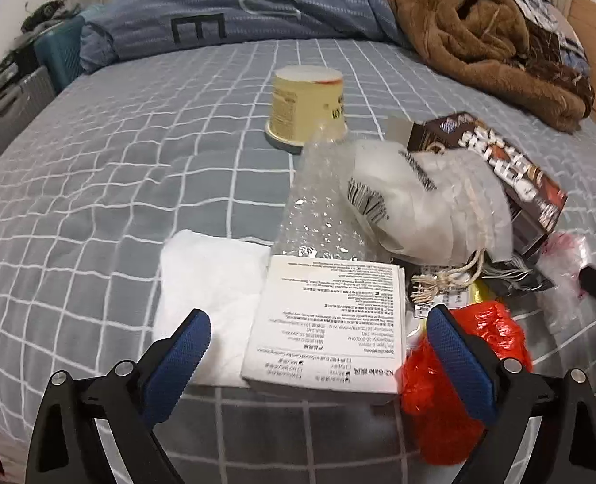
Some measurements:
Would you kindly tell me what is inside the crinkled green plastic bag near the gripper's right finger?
That bag is red, not green; its contents aren't clear.
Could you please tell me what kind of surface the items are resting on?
A grey checkered cloth, like a bedsheet
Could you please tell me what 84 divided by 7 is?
12
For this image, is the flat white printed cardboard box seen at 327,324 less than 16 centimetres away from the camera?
yes
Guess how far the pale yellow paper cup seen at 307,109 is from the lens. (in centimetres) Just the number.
22.1
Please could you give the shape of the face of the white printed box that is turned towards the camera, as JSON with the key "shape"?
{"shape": "rectangle"}
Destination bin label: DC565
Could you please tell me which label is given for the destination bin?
DC565
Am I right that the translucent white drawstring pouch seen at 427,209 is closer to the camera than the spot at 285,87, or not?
yes
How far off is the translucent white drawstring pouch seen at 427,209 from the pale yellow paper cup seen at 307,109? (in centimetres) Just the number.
14.5
